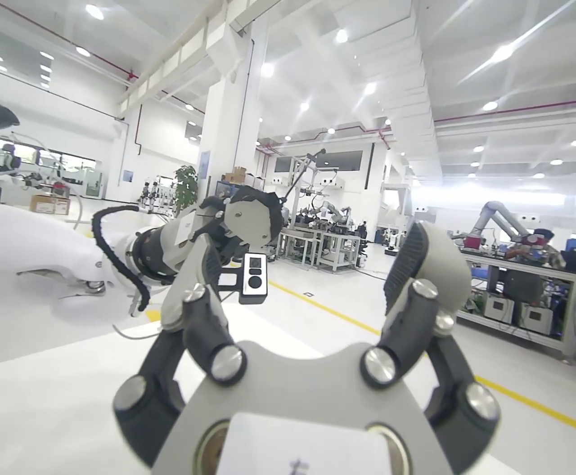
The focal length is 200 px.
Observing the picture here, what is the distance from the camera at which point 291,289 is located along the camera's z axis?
2.85 meters

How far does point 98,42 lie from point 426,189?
9984mm

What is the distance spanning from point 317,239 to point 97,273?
4.19 meters

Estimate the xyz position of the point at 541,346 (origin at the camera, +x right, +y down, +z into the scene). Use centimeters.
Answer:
(267.9, 140.6, 225.9)

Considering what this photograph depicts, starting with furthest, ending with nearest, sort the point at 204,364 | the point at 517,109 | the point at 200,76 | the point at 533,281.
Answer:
1. the point at 200,76
2. the point at 517,109
3. the point at 533,281
4. the point at 204,364

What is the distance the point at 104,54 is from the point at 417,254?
880.5cm

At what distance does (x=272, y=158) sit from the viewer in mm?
7218

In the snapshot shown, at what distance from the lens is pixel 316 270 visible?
409.4cm

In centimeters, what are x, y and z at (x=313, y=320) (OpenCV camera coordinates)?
(9.1, 104.0, 212.2)

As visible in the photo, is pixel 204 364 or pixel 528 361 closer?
pixel 204 364

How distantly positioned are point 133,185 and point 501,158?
1040.7 cm

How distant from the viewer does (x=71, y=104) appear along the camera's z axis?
16.669ft

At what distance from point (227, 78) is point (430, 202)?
6586 mm

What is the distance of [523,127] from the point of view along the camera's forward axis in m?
4.64

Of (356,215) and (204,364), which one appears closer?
(204,364)

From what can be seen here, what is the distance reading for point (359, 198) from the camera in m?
6.50

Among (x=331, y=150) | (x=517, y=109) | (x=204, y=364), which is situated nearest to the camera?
(x=204, y=364)

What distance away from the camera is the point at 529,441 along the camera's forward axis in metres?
1.06

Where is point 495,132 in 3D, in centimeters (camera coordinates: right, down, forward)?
(469.4, -221.8, 496.1)

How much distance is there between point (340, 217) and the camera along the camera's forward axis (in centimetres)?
423.1

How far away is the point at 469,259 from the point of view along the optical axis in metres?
2.63

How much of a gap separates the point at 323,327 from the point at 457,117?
621.0cm

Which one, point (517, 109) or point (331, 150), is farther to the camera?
point (331, 150)
